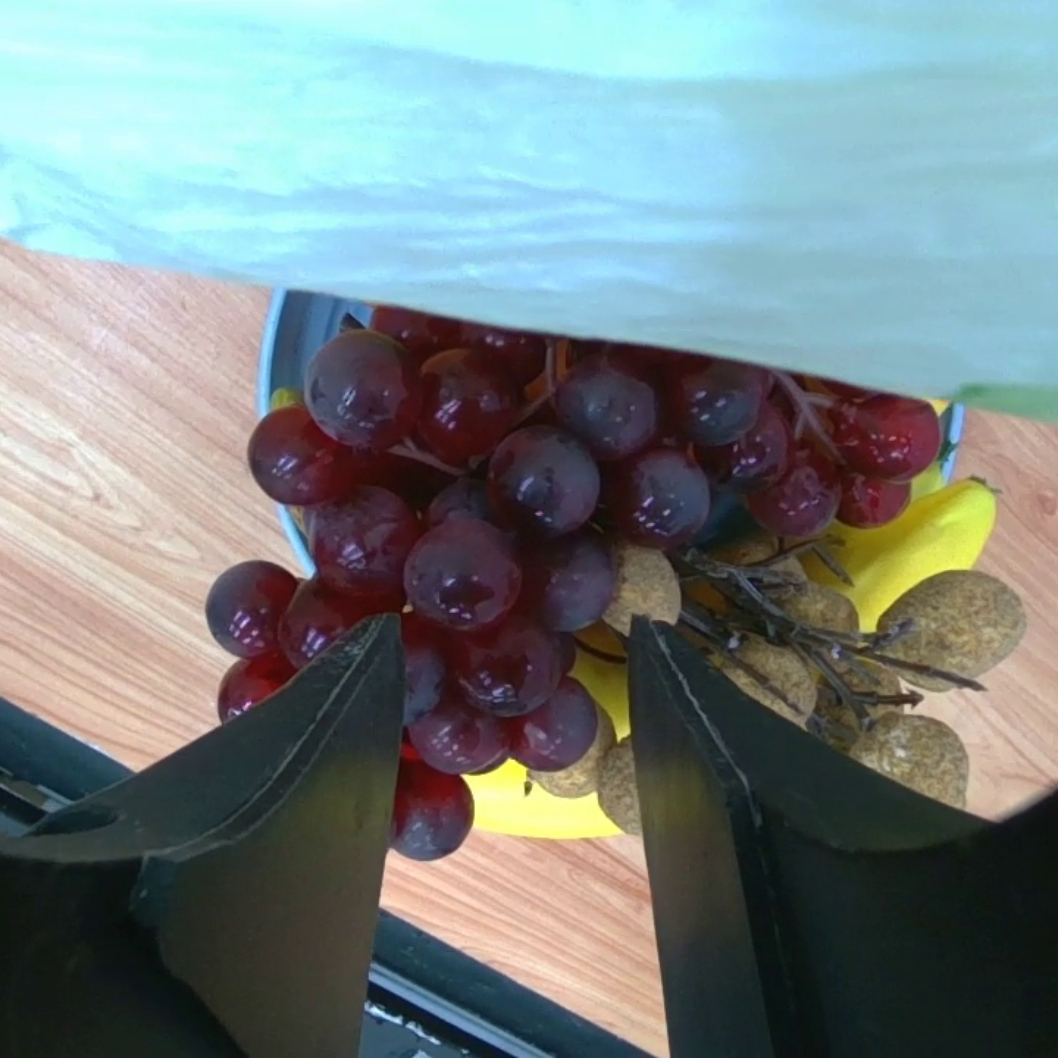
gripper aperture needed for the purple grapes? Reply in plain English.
My estimate is 20 mm.

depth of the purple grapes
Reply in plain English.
The depth is 166 mm.

